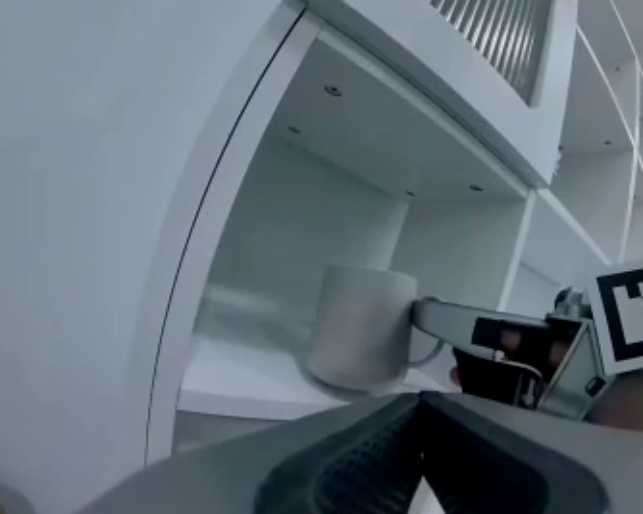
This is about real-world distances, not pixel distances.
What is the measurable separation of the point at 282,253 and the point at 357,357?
22.5 cm

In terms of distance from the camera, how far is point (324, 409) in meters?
0.206

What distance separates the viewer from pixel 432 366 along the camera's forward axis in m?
0.309

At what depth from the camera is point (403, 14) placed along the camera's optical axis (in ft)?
0.524

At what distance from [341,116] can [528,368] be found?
10.19 inches

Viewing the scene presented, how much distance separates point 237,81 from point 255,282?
289 millimetres

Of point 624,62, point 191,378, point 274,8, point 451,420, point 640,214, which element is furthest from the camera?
point 640,214

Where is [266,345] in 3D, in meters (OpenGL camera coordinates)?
(-0.056, -0.087, -0.292)

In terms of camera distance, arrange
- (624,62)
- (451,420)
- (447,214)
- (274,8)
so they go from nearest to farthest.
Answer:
(451,420) < (274,8) < (447,214) < (624,62)

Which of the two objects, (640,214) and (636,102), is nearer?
(636,102)

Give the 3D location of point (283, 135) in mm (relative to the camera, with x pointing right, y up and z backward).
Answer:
(-54, 156, -370)

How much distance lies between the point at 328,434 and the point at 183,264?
0.391 ft

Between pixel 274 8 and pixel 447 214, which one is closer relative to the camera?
pixel 274 8

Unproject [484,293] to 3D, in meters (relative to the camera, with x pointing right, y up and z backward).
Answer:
(0.170, -0.042, -0.274)

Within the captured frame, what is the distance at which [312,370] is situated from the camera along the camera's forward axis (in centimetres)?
24.4

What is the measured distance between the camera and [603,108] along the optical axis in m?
0.354

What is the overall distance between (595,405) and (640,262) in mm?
89

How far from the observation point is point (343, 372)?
22.4cm

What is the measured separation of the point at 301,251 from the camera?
1.381ft

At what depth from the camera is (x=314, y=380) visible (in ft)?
0.788

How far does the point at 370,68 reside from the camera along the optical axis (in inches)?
6.94

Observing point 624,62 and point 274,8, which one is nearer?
point 274,8

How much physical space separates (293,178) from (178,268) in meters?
0.270
